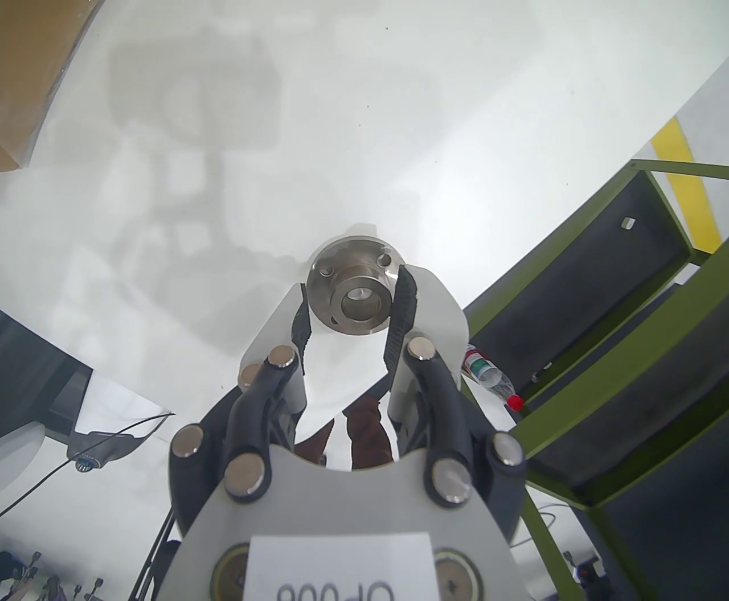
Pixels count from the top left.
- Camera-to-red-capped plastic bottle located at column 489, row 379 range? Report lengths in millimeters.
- Relative to the camera, the red-capped plastic bottle located at column 489, row 379 sits at a depth of 691 millimetres.
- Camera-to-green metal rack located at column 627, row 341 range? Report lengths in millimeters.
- Relative to the camera, the green metal rack located at column 627, row 341 sits at a depth of 419 millimetres.
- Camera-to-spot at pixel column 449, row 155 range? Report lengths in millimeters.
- Relative to the camera, the spot at pixel column 449, row 155 sits at a depth of 126 millimetres.
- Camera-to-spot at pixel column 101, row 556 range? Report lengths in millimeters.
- Relative to the camera, the spot at pixel column 101, row 556 sits at a depth of 1428 millimetres.
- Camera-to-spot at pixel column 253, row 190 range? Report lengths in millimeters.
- Relative to the camera, the spot at pixel column 253, row 190 sits at a depth of 134 millimetres.
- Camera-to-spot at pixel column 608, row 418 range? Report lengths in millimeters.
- Relative to the camera, the spot at pixel column 608, row 418 sits at a depth of 492 millimetres.
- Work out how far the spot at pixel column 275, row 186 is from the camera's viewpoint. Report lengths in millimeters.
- The range from the camera to the spot at pixel column 275, row 186 is 133 millimetres.
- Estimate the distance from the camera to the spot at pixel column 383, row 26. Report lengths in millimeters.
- The camera is separated from the spot at pixel column 383, row 26 by 105 millimetres.
